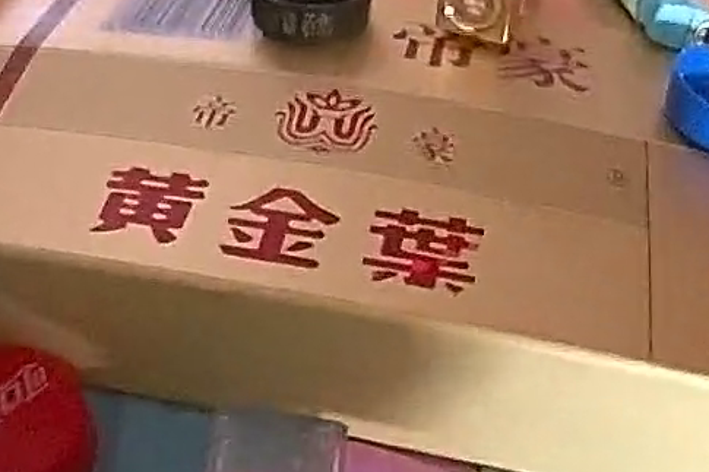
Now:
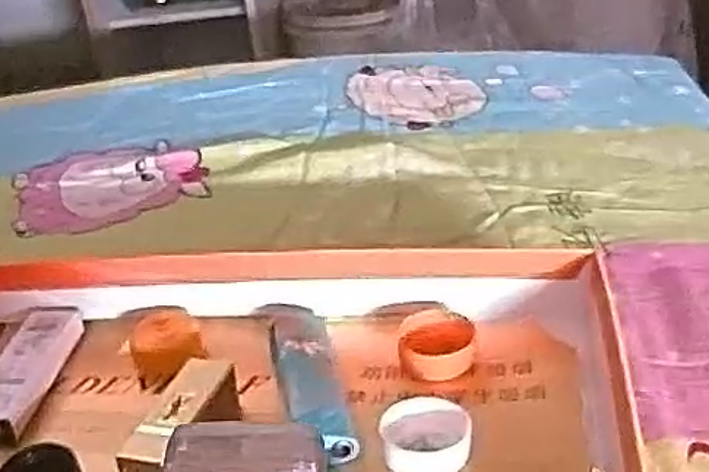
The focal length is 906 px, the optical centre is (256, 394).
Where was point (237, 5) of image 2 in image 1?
out of view
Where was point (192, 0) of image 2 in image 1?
out of view
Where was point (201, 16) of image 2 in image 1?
out of view
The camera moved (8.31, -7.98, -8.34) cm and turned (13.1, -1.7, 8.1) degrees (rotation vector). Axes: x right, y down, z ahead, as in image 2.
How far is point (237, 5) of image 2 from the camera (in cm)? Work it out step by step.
Match in image 1: out of view, so can't triangulate
Depth by eye ~ 164.3 cm
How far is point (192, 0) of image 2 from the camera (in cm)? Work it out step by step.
Match in image 1: out of view, so can't triangulate
Depth by eye ~ 166.6 cm
